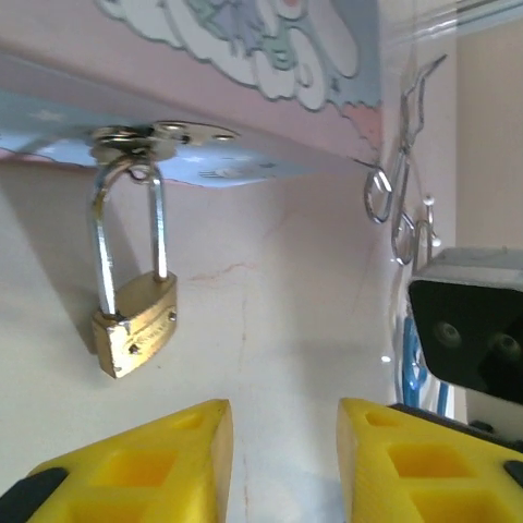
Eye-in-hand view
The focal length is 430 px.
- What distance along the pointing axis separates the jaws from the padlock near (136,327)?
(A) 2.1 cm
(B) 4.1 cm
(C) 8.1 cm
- B
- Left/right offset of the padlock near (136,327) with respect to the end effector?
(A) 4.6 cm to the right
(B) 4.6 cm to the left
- B
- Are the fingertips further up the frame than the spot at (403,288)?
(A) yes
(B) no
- B
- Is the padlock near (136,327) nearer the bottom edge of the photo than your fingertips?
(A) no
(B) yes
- A
